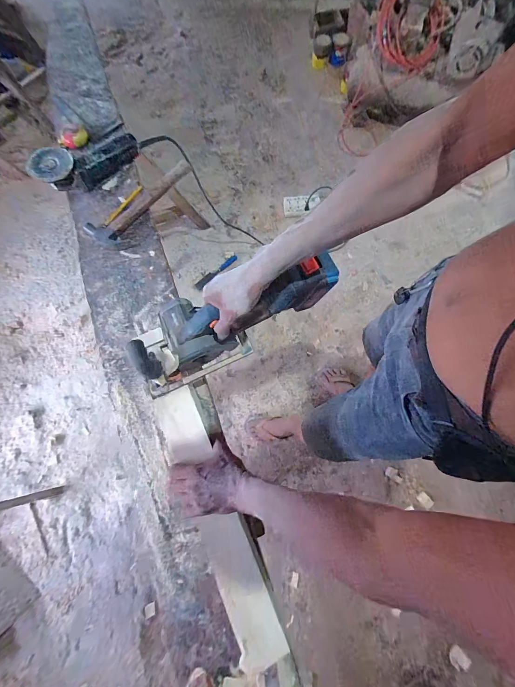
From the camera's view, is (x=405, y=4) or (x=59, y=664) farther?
(x=405, y=4)

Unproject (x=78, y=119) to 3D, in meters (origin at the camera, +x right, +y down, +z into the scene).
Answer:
(-0.523, -0.656, 0.876)

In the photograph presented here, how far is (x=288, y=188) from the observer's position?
1.586 metres

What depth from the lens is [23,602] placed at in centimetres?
116.3

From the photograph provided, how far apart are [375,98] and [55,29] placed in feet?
4.602

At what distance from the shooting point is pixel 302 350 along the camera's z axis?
55.14 inches

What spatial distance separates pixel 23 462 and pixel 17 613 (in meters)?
0.522

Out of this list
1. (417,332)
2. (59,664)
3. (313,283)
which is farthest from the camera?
(59,664)

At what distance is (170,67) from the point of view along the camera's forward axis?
70.71 inches

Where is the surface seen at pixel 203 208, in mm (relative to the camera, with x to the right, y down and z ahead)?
(-282, -711, 1581)

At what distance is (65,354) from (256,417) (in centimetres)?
94.0

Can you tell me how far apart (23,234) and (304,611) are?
2081 millimetres

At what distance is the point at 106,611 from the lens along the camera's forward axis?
115.8 centimetres

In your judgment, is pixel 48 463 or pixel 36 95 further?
pixel 36 95

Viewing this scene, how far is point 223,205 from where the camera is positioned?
158.1cm

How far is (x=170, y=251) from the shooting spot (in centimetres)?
151.4

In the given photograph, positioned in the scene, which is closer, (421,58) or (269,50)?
(421,58)

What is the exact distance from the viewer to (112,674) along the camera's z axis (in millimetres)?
1132

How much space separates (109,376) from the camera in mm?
709

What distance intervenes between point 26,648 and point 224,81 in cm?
278.7

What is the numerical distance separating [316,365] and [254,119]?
1.450 m

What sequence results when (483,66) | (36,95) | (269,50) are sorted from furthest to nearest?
(269,50) > (36,95) > (483,66)

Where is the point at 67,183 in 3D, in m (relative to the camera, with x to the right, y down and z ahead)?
(-0.485, -0.410, 0.770)
